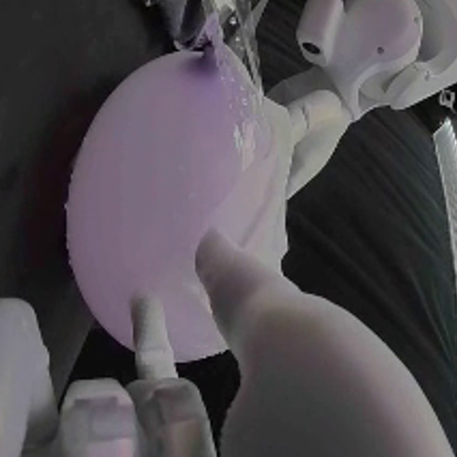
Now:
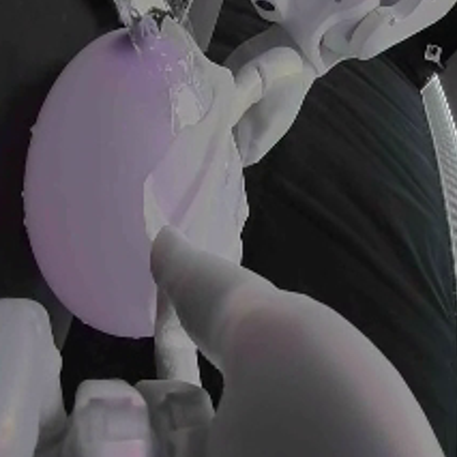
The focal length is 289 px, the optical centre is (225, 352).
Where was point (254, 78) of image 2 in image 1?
[299, 118]
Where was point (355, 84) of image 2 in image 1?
[373, 127]
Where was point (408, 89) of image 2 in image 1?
[421, 132]
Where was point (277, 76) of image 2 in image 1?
[319, 118]
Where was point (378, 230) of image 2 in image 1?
[387, 271]
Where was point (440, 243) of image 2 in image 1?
[446, 286]
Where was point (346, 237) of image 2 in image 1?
[356, 276]
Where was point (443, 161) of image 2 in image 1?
[452, 207]
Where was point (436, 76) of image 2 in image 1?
[449, 121]
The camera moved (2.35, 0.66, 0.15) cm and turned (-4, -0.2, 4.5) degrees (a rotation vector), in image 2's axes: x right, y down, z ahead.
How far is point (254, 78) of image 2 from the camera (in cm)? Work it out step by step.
Same point in image 1: (299, 118)
Lens distortion: too large to triangulate
Depth ≈ 18.7 cm
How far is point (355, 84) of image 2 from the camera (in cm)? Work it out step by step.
Same point in image 1: (373, 127)
Lens distortion: too large to triangulate
Depth ≈ 127.9 cm
